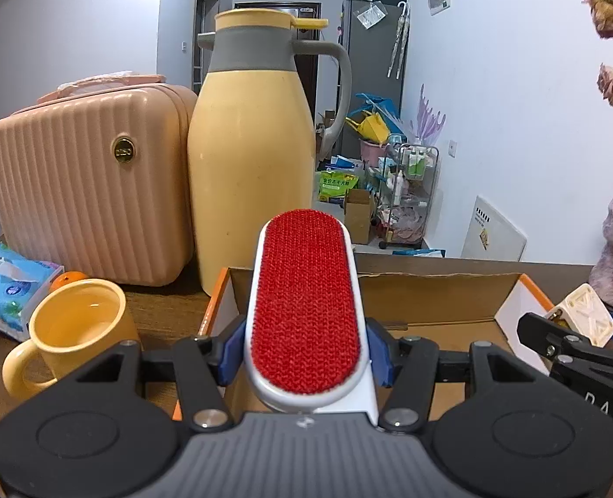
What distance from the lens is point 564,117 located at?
0.719 meters

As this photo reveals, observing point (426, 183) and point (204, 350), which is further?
point (426, 183)

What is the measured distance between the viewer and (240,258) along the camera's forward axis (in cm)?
34.0

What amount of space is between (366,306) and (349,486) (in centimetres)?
29.7

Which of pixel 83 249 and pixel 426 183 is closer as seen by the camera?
pixel 83 249

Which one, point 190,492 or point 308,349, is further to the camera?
point 308,349

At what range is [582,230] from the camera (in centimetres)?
67.9

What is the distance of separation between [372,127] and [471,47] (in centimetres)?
113.8

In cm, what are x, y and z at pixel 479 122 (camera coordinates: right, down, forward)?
(81.2, -59.0, 128.9)

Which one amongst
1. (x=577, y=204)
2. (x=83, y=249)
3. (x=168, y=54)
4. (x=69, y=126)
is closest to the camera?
(x=69, y=126)

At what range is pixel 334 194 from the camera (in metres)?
2.634

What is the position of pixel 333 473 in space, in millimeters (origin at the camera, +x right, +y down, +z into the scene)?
(4, 38, 45)

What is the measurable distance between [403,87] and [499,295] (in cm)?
270.4

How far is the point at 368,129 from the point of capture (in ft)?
7.846

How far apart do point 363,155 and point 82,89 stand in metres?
2.533

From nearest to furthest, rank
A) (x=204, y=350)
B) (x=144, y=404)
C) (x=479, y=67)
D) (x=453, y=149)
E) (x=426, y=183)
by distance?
(x=144, y=404)
(x=204, y=350)
(x=479, y=67)
(x=453, y=149)
(x=426, y=183)

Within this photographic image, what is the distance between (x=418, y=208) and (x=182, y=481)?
2085mm

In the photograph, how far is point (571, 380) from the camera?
0.285ft

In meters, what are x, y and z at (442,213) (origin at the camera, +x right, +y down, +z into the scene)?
(0.784, -0.206, 1.764)

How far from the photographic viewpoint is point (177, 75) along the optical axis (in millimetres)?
2506

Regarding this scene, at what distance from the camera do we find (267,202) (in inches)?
12.58

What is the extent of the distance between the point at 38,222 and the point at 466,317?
544 millimetres

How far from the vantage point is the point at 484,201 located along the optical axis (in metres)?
1.261
